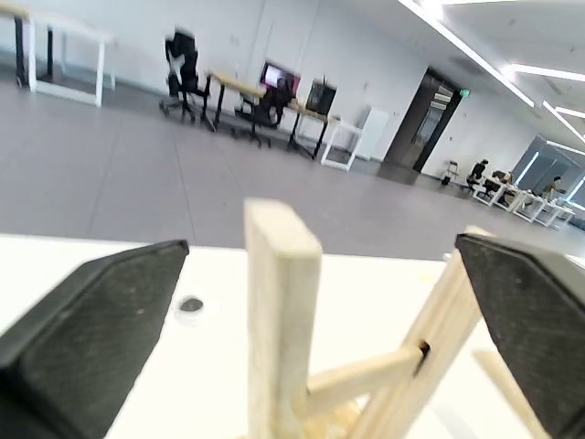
Q1. quick q: pixel (450, 303) under 100 millimeters from the cam? Answer yes or no.
A1. no

Q2. depth check: pixel (464, 258) vs pixel (534, 257), which is farther
Answer in a sentence.
A2. Between pixel (464, 258) and pixel (534, 257), the more distant from the lens is pixel (464, 258).

Q3. Please compute the straight-line distance between pixel (115, 338) and pixel (464, 258). [millimeters] Answer in a sentence.
A3. A straight line from pixel (115, 338) to pixel (464, 258) would be 102 millimeters long.

